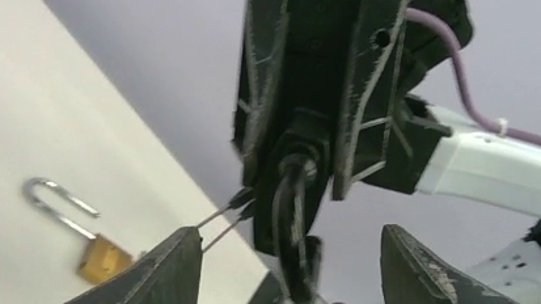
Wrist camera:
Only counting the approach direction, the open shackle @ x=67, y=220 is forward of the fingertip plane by 21cm.
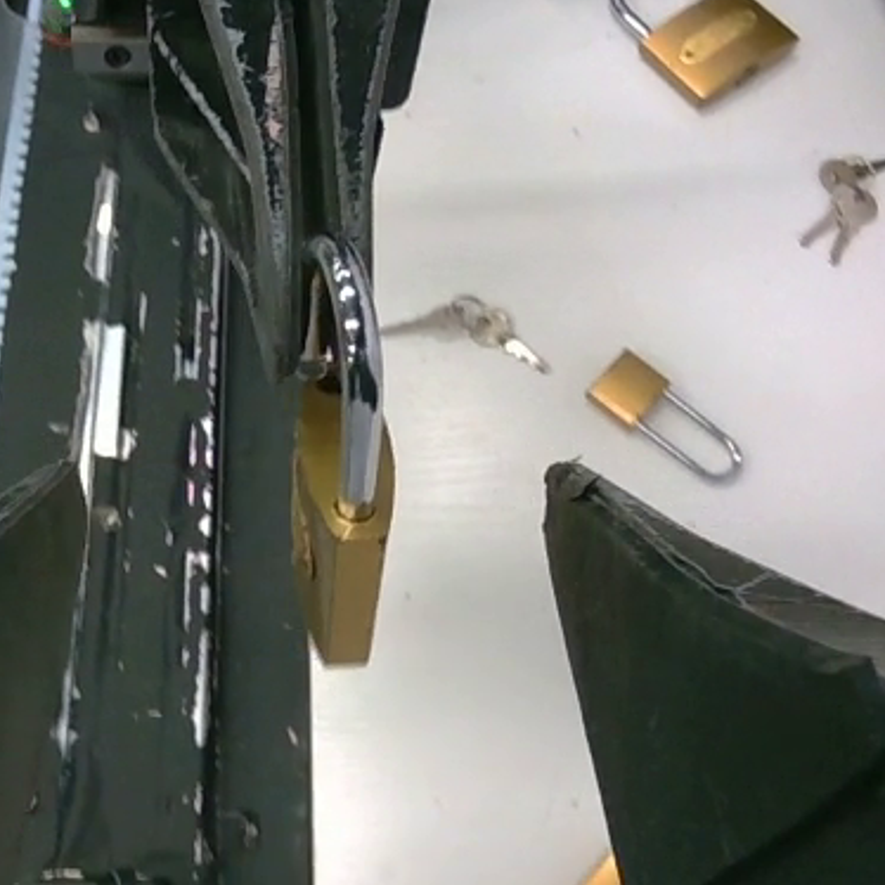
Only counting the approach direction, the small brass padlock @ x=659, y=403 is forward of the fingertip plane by 18cm.
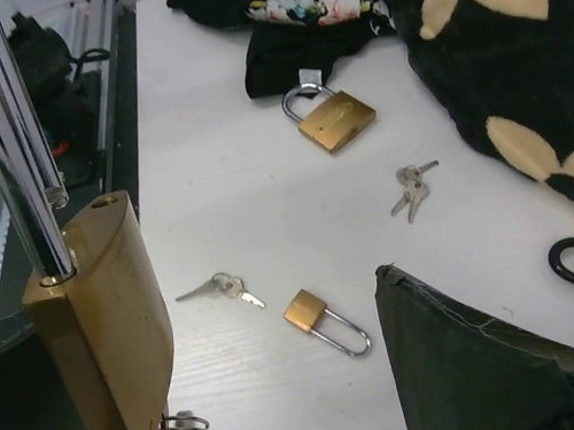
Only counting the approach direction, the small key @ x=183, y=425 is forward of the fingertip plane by 2cm.
